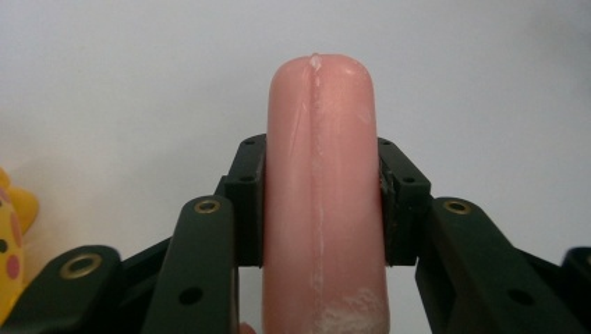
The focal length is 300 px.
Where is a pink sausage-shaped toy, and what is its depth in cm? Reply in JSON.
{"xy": [325, 295], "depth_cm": 7.1}
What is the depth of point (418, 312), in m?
0.173
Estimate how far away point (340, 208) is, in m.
0.078
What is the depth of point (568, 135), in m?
0.237
